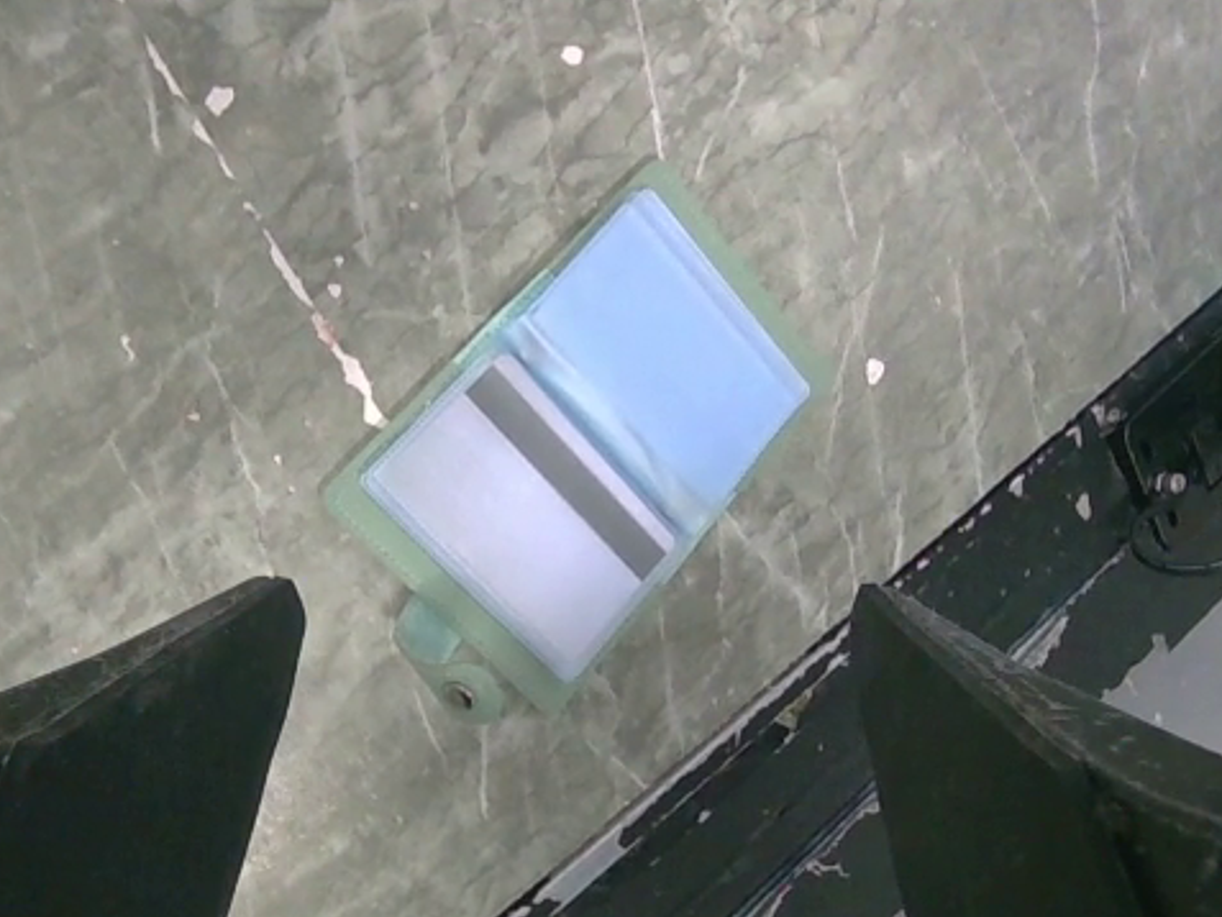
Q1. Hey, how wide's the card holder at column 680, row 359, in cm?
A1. 10.1 centimeters

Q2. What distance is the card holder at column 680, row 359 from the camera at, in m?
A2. 0.335 meters

